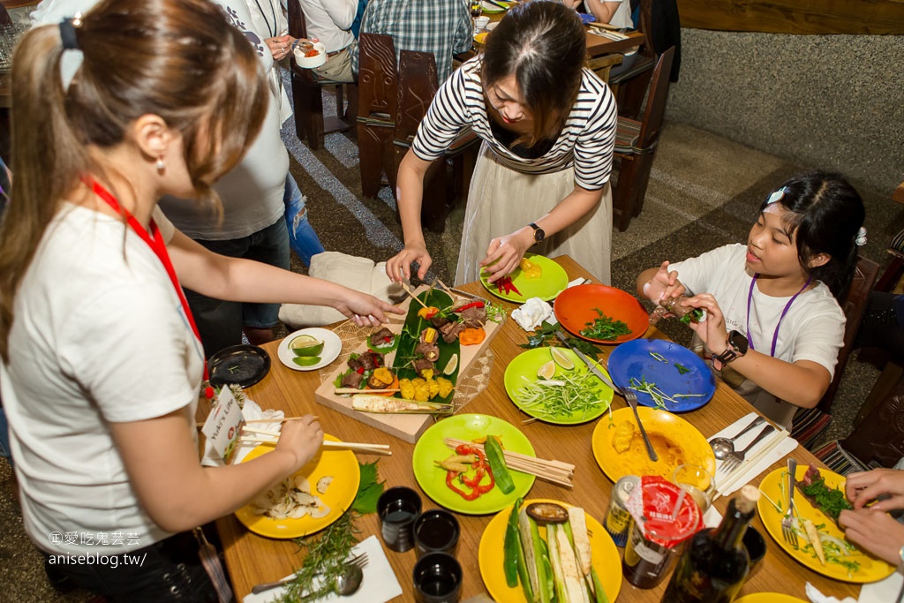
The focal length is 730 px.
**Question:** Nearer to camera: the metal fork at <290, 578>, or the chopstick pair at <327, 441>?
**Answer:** metal fork

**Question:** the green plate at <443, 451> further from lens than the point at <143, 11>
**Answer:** Yep

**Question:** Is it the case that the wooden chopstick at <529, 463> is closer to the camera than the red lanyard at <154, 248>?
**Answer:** Nope

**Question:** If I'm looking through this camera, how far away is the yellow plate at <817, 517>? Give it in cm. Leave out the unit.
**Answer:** 107.5

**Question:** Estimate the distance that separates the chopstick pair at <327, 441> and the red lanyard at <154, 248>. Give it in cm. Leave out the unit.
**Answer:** 40.1

